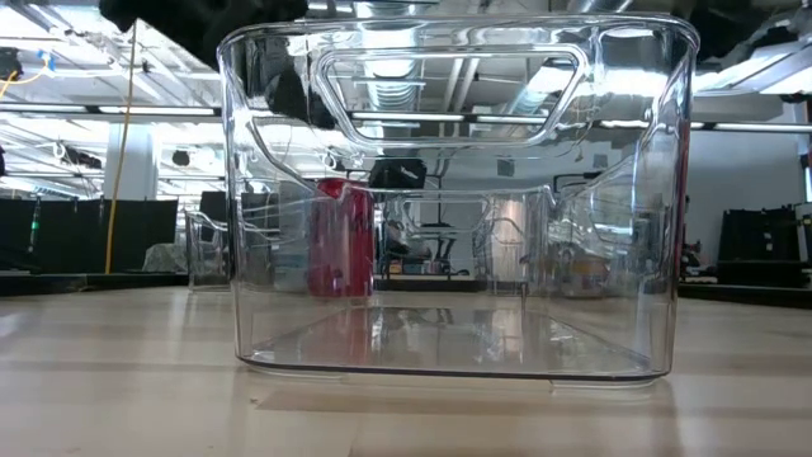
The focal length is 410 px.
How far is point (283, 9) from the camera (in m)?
0.383
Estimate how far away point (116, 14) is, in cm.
36.2
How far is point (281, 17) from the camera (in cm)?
39.2
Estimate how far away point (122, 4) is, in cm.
36.1
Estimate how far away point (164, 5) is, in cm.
35.1
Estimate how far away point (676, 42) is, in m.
0.278
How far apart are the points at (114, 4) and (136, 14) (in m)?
0.017
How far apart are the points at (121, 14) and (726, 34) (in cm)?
48.0
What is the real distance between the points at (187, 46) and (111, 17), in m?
0.069
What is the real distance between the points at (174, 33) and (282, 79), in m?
0.107
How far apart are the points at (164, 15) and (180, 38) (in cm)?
2.3
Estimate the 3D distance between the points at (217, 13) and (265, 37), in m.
0.042
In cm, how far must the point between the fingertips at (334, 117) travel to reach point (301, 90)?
4.8
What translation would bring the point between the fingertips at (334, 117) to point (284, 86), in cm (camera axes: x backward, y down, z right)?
4.5, -1.4, -3.5
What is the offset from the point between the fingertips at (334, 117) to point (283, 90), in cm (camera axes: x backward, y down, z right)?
4.5, -1.1, -3.5
